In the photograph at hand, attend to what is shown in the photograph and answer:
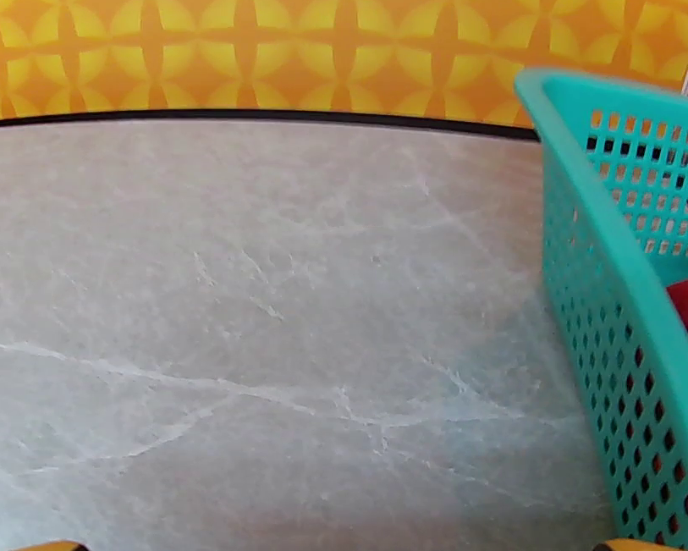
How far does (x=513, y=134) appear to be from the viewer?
415mm

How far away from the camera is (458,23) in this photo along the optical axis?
377 mm

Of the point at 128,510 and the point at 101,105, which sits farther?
the point at 101,105

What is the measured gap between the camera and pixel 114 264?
283mm

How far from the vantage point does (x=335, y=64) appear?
1.317 ft

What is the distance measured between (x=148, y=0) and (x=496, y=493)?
0.384m

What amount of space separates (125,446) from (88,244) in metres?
0.135

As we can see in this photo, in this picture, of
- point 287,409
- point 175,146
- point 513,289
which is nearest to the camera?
point 287,409

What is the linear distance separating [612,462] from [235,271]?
7.73 inches

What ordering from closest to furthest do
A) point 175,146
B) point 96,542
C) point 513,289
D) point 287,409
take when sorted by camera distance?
point 96,542 → point 287,409 → point 513,289 → point 175,146

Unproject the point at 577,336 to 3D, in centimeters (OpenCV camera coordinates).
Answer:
(10.3, 2.7, 23.4)

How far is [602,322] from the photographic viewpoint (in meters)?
0.197

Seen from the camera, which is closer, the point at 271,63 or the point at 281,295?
the point at 281,295

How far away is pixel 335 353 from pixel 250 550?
3.83 inches

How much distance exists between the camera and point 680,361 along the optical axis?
0.132 meters

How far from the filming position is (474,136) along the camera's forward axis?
1.313 feet

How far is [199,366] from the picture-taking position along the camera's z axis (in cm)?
23.9

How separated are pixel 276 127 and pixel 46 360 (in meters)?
0.232

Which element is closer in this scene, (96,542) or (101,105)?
(96,542)

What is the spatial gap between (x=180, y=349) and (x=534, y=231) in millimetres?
206

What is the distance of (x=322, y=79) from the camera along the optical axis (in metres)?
0.409

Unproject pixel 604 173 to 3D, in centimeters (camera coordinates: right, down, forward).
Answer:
(13.6, -5.3, 27.1)

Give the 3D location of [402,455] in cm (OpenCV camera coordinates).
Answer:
(2.3, 7.0, 21.3)
